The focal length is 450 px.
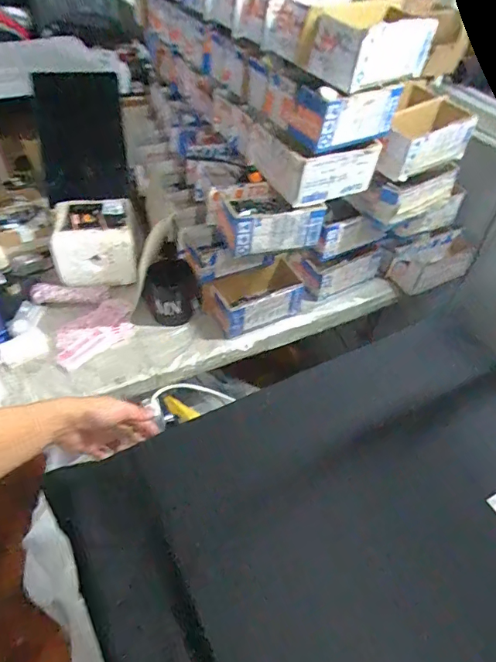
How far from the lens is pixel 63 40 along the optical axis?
5.140 ft

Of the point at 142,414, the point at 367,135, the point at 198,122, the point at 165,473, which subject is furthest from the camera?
the point at 198,122

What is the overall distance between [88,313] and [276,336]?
0.352m

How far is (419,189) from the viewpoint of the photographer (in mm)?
771

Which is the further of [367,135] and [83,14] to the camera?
[83,14]

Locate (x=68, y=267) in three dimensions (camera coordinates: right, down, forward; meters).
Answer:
(-0.342, -0.121, 0.865)

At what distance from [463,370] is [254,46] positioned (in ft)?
1.867

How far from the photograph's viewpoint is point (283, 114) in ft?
2.251

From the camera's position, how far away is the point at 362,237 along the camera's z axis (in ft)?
2.888

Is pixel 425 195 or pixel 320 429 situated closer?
pixel 320 429

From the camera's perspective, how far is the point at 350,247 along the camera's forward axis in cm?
88.2

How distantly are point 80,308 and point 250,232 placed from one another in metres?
0.366

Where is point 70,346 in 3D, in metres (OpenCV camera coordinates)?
(-0.312, 0.028, 0.799)

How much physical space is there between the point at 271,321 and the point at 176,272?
197 mm

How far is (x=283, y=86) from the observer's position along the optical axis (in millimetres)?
658

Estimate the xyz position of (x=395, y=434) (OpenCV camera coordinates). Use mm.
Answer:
(184, 129, 569)

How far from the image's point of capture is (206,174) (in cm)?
78.8

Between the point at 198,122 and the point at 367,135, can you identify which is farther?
the point at 198,122

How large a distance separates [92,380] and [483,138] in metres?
0.835

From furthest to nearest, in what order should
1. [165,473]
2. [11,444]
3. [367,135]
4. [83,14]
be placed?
[83,14] > [367,135] > [165,473] > [11,444]

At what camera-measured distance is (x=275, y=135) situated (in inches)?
28.19

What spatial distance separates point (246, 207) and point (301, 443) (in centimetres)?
37.5

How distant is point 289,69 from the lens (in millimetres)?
649
